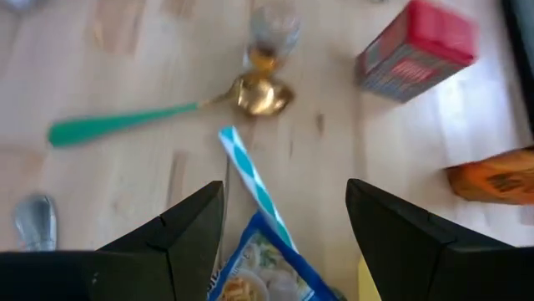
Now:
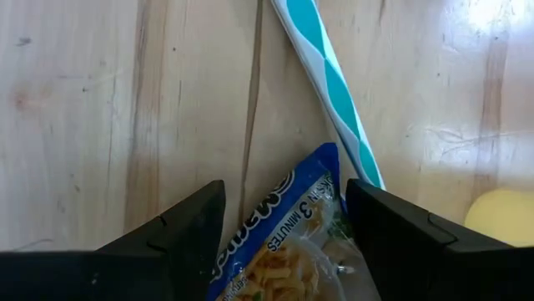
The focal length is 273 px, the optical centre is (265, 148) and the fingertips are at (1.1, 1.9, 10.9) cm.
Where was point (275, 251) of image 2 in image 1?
[233, 280]
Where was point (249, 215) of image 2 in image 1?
[221, 263]
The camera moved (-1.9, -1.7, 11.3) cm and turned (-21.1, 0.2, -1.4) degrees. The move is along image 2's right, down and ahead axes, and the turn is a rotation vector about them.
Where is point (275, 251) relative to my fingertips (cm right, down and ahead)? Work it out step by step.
In image 1: (233, 280)
Lens distortion: small
Corrected for the turn = (233, 280) rotated by (21.1, -0.2, 1.4) degrees = (233, 170)
Disparity in y = 170 - 251 = -81 px
Pixels from centre = 170 - 148 = 22 px
Depth = (focal length · move down - pixels from centre · move ahead) / disparity = (273 · (-1.7) - 22 · 11.3) / (-81) = (-464.1 - 248.6) / (-81) = -712.7 / (-81) = 8.8 cm
Right of the camera = (x - centre x) · depth / focal length = (275 - 265) · 8.8 / 273 = 0.3 cm
Down from the camera = (y - centre y) · depth / focal length = (251 - 148) · 8.8 / 273 = 3.3 cm
From the fingertips = (right, down, depth) - fingertips = (0.3, 3.3, 8.8) - (1.1, 1.9, 10.9) = (-0.8, 1.4, -2.1) cm
Is that point where the fingertips would close? maybe
